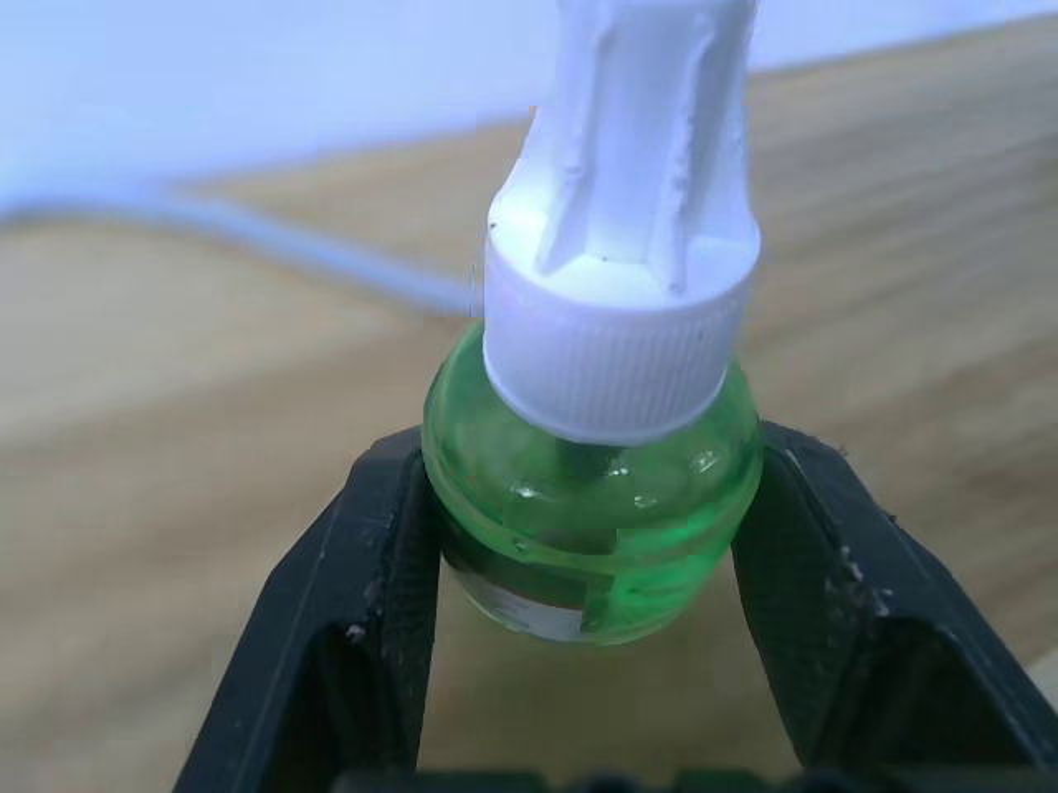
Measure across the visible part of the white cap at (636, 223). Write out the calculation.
True span ≈ 2.5 cm
Endpoints: (490, 223), (754, 223)
Span in pixels = 754 - 490 = 264 px
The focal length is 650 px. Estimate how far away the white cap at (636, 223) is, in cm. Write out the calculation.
Distance from the camera = focal length * true span / span in pixels = 650 * 2.5 / 264 = 6.2 cm
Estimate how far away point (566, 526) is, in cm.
6.9
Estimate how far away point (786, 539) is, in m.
0.07
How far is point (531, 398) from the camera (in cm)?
6.4
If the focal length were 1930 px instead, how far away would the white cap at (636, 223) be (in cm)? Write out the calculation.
Distance from the camera = focal length * true span / span in pixels = 1930 * 2.5 / 264 = 18.3 cm
